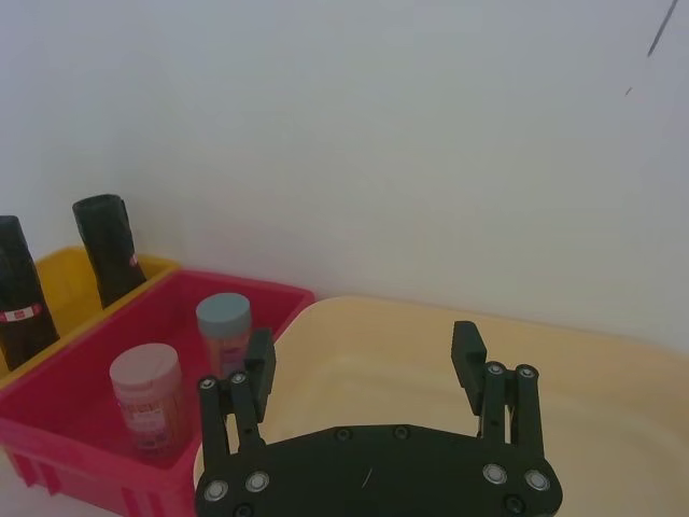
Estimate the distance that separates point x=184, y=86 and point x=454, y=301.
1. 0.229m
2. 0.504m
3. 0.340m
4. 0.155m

3

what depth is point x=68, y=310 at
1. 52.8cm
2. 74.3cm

1

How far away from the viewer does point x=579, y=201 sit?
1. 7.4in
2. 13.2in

2

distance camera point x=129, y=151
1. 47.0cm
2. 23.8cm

1

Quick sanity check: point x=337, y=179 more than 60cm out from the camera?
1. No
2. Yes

1

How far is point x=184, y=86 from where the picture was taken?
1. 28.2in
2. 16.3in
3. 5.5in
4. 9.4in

2

